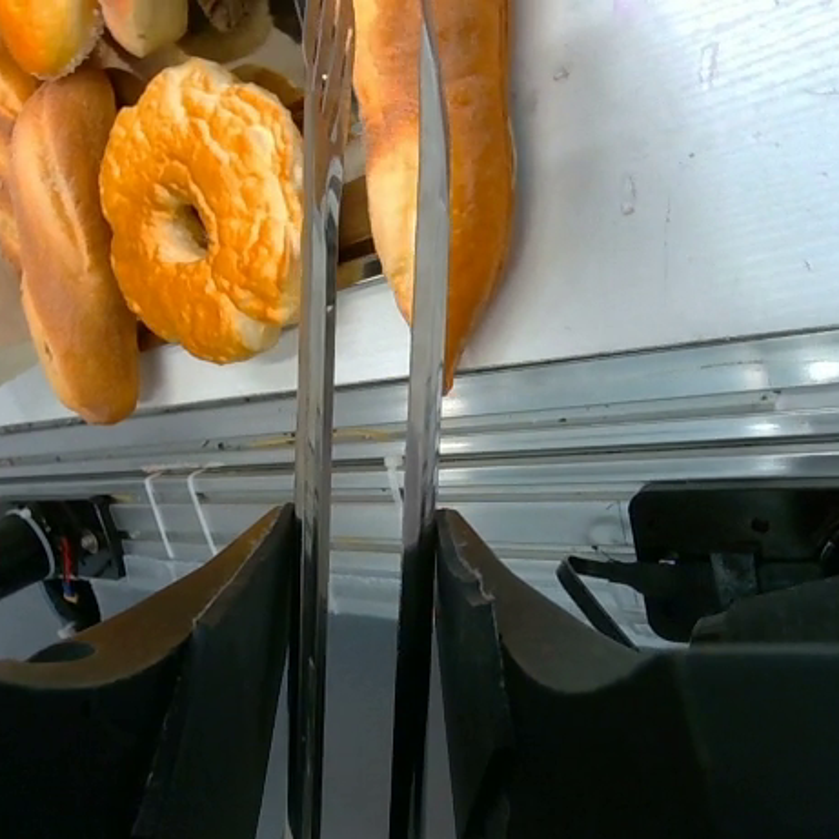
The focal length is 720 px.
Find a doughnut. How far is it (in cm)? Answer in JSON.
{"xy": [202, 159], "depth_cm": 31.8}
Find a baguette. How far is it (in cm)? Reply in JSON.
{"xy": [392, 201], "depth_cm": 26.1}
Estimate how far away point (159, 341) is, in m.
0.427
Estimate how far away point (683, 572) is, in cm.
29.5
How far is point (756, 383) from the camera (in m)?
0.272
